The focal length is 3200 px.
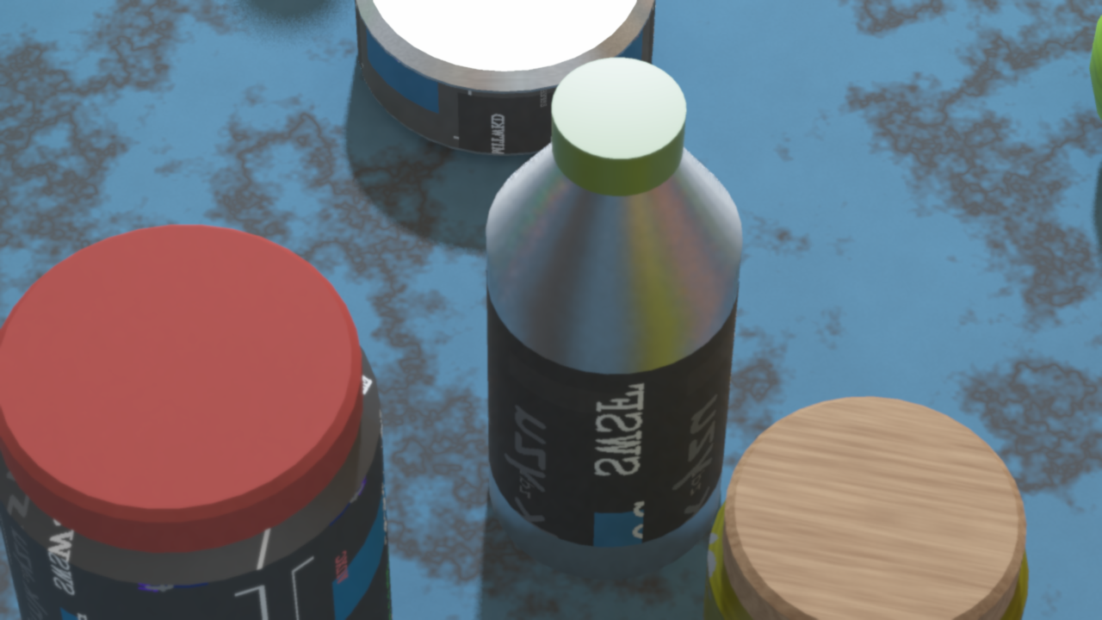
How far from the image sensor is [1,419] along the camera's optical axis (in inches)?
25.88

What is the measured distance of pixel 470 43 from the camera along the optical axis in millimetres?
879

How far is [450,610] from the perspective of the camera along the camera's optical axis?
2.649 feet

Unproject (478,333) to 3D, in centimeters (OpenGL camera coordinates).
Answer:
(-2.0, -0.6, -86.1)

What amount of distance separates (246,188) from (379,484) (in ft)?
0.721

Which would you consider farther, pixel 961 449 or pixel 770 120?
pixel 770 120

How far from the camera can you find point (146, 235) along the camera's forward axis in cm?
68.7

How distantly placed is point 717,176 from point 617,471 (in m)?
0.146

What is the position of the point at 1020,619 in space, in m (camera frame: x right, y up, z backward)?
(0.101, -0.067, -0.692)

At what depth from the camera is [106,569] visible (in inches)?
25.86

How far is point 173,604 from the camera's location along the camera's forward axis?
66.1cm

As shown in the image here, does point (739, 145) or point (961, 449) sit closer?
point (961, 449)

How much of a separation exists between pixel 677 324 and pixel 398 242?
6.42 inches

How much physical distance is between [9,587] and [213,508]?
182mm

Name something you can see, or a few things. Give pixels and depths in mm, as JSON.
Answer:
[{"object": "jar", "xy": [190, 437], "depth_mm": 654}]

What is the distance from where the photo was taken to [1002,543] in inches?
26.76

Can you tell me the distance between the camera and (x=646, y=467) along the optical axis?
0.776m

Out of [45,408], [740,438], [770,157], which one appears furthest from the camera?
[770,157]
